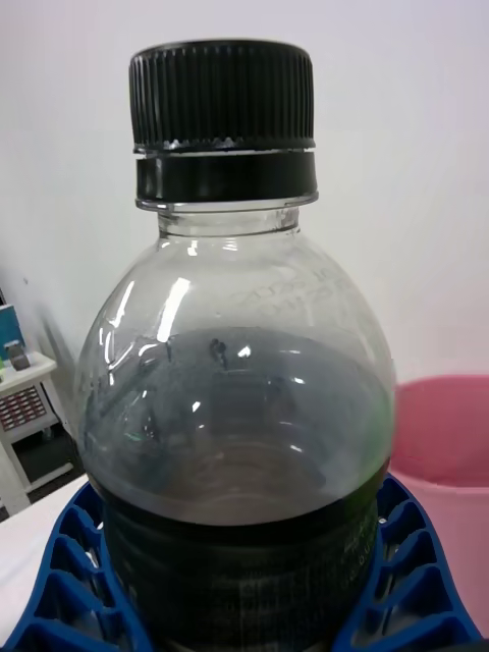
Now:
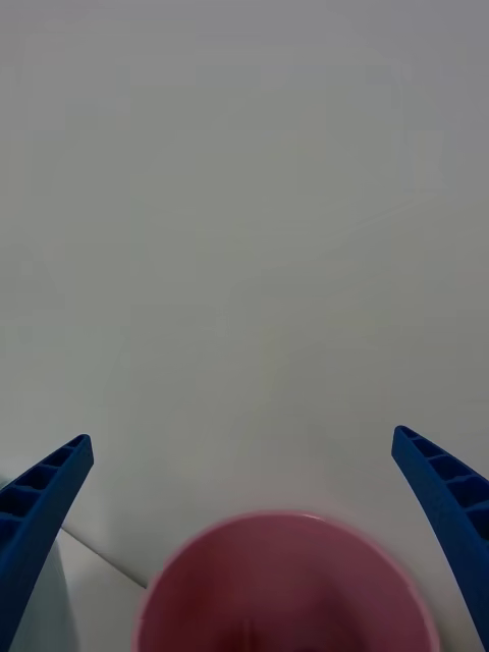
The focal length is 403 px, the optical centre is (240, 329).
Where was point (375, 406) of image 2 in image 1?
out of view
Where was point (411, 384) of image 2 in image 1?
out of view
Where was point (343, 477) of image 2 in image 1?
out of view
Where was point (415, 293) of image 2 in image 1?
out of view
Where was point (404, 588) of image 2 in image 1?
out of view
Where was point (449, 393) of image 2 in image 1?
out of view
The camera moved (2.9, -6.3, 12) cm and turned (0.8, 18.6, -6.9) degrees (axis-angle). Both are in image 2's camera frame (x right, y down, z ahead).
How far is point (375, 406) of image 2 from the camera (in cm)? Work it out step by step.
Same point in image 1: out of view, so can't triangulate
Estimated depth: about 25.4 cm
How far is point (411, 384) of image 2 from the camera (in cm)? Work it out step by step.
Same point in image 1: out of view, so can't triangulate
Estimated depth: about 23.7 cm
